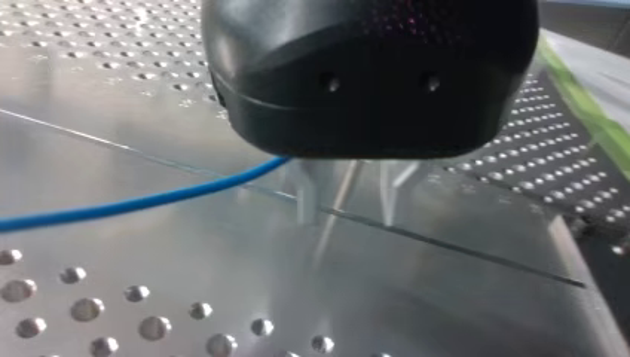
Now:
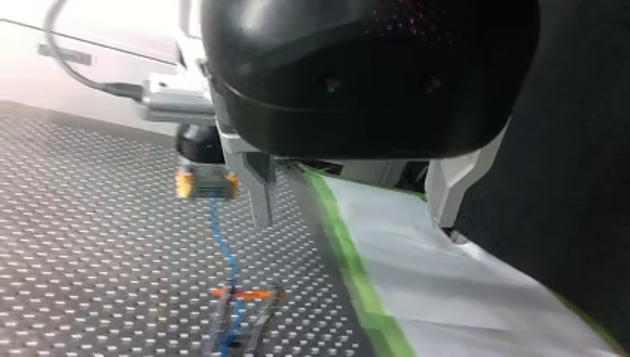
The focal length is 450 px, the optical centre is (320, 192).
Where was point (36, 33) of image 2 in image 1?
out of view
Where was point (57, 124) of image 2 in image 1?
out of view
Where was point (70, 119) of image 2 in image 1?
out of view
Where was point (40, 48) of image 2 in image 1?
out of view
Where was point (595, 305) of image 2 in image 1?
out of view
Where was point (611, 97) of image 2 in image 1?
out of view
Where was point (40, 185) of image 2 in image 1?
out of view
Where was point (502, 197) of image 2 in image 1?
out of view
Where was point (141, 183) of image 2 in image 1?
out of view
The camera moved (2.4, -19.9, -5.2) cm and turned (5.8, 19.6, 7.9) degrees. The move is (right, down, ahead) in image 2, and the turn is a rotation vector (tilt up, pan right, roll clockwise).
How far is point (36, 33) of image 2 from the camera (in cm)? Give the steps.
Same point in image 1: out of view, so can't triangulate
Depth ≈ 108.2 cm
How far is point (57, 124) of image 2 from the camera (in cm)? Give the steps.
Same point in image 1: out of view, so can't triangulate
Depth ≈ 73.4 cm
